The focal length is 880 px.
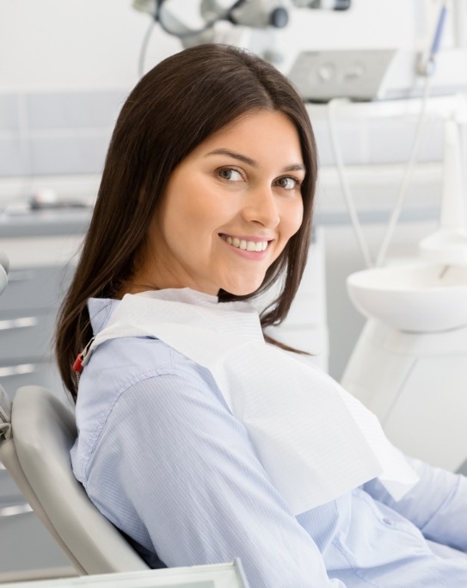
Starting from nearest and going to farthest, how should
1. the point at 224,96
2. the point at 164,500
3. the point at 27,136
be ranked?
the point at 164,500 → the point at 224,96 → the point at 27,136

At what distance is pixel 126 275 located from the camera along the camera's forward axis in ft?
3.87

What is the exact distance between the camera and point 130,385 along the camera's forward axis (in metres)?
0.89

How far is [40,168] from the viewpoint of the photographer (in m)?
2.99

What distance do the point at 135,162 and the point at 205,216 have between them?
11cm

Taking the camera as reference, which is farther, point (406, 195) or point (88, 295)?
point (406, 195)

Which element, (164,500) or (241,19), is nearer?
(164,500)

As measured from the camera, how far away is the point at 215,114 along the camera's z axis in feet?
3.52

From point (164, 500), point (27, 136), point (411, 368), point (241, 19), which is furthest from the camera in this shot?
point (27, 136)

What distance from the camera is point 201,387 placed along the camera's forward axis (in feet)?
3.04

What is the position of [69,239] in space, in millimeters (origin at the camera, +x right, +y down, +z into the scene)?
(-442, -146, 2369)

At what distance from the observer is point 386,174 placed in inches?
119

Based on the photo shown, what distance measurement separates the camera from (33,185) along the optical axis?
9.71ft

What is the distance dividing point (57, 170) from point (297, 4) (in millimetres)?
1041

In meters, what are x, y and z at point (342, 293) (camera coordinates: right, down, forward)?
(0.37, 0.00, 2.95)

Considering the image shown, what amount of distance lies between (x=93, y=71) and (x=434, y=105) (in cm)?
118

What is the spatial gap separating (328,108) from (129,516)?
1618 millimetres

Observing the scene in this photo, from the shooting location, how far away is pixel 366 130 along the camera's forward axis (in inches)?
120

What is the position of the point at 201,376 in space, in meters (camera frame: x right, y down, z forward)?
(-0.03, 0.09, 0.95)

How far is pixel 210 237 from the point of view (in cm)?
112

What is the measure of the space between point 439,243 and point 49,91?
5.17 ft

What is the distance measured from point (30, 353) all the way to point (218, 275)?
132 centimetres

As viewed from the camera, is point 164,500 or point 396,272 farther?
point 396,272
